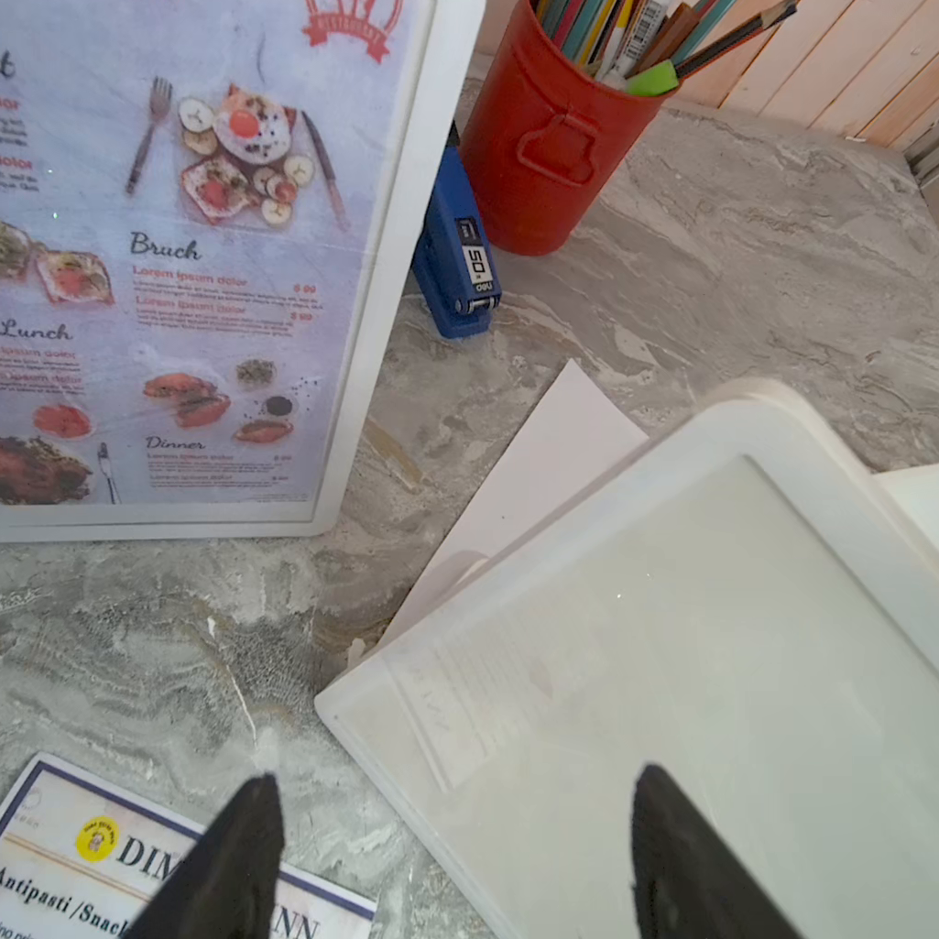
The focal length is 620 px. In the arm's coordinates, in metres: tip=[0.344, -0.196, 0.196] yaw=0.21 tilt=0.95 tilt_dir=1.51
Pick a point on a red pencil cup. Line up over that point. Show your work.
Red pencil cup: pixel (547, 138)
Spot straight below the gripper: (303, 770)
Gap right in the picture ≈ 0.086 m
Gap up in the picture ≈ 0.271 m
Picture right, in the arm's axes = (cos(yaw), sin(yaw)) = (cos(0.21), sin(0.21)) = (0.978, 0.208)
Picture up, in the arm's axes = (-sin(yaw), cos(yaw)) = (-0.208, 0.978)
Move = gap right · picture right + gap up · picture up = 0.086 · (0.978, 0.208) + 0.271 · (-0.208, 0.978) = (0.028, 0.283) m
Goal = tip + move = (0.344, -0.196) + (0.028, 0.283) = (0.372, 0.087) m
Distance to move = √(0.028² + 0.283²) = 0.284 m
Lined up already (within 0.02 m)? 0.284 ≥ 0.02, so no
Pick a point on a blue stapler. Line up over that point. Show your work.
Blue stapler: pixel (455, 267)
Spot straight below the gripper: (303, 770)
Gap right in the picture ≈ 0.052 m
Gap up in the picture ≈ 0.220 m
Picture right, in the arm's axes = (cos(yaw), sin(yaw)) = (cos(0.21), sin(0.21)) = (0.978, 0.208)
Picture up, in the arm's axes = (-sin(yaw), cos(yaw)) = (-0.208, 0.978)
Move = gap right · picture right + gap up · picture up = 0.052 · (0.978, 0.208) + 0.220 · (-0.208, 0.978) = (0.005, 0.226) m
Goal = tip + move = (0.344, -0.196) + (0.005, 0.226) = (0.349, 0.030) m
Distance to move = √(0.005² + 0.226²) = 0.226 m
Lined up already (within 0.02 m)? 0.226 ≥ 0.02, so no
